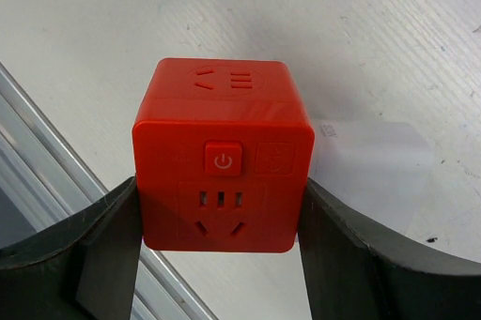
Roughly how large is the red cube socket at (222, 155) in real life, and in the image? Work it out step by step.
Physical size ≈ 7.8 cm
Edges: (220, 250), (225, 60)
Apparent size = √((225 - 220)² + (250 - 60)²) = 190 px
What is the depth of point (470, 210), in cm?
22.1
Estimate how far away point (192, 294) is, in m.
0.304
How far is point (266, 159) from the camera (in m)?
0.121
